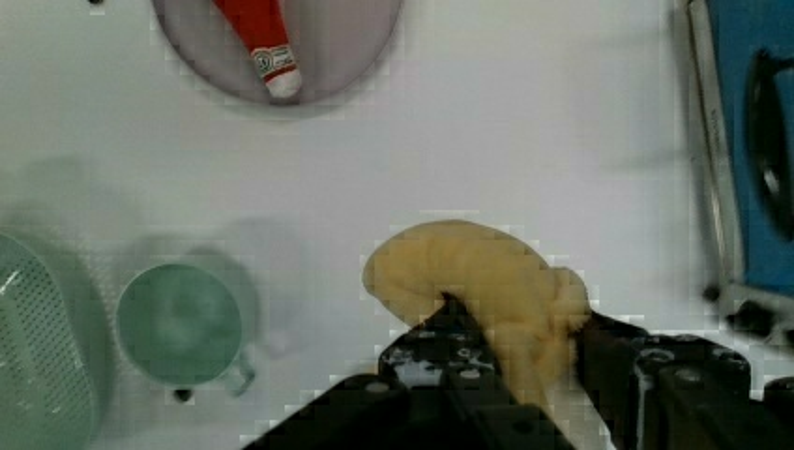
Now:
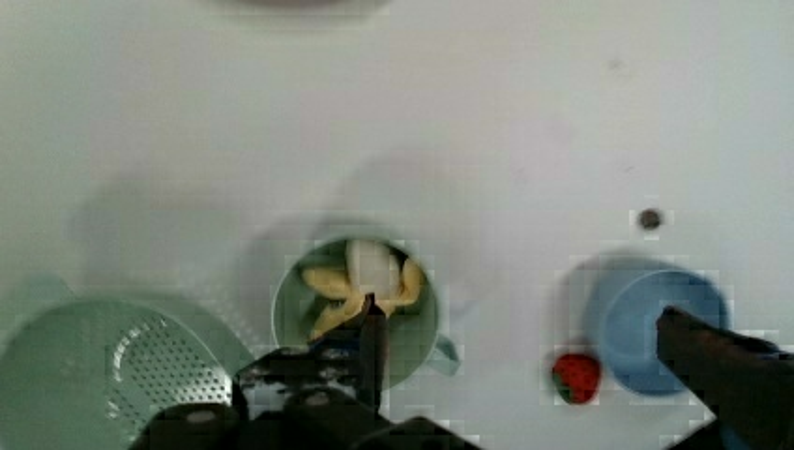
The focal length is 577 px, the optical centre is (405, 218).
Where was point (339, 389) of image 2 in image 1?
on the gripper
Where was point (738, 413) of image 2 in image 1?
on the gripper
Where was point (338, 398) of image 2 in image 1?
on the gripper
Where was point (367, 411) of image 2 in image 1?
on the gripper
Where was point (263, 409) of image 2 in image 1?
on the gripper
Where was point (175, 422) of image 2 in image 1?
on the gripper
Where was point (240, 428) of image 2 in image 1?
on the gripper
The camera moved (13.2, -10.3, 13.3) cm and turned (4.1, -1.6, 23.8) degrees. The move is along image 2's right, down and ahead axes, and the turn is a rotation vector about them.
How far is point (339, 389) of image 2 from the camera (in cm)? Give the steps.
Match in image 1: it moves with the camera, so can't triangulate
Depth ≈ 10.8 cm
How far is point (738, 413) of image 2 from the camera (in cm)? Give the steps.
Match in image 1: it moves with the camera, so can't triangulate
Depth ≈ 13.0 cm
